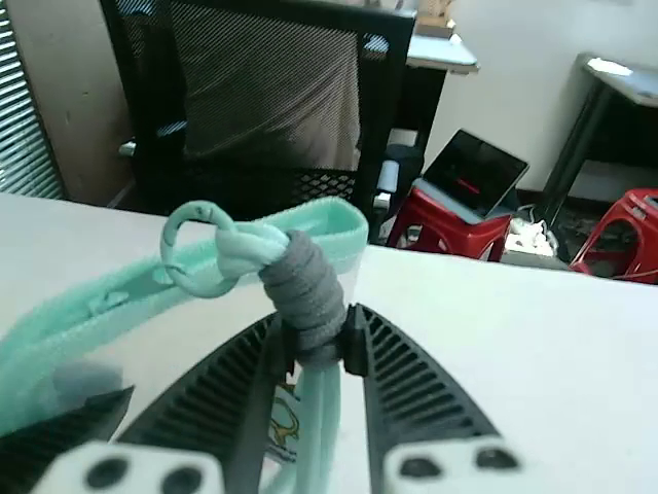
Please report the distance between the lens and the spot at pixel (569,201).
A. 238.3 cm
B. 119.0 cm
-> A.
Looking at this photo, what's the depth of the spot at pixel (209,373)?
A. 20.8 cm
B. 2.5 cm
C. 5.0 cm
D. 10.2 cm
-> D.
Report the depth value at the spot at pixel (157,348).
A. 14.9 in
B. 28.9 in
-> A.
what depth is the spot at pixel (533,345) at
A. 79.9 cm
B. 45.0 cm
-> B.
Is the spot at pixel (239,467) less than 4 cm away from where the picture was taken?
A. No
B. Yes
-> A.
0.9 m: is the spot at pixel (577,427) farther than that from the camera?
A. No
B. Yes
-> A.
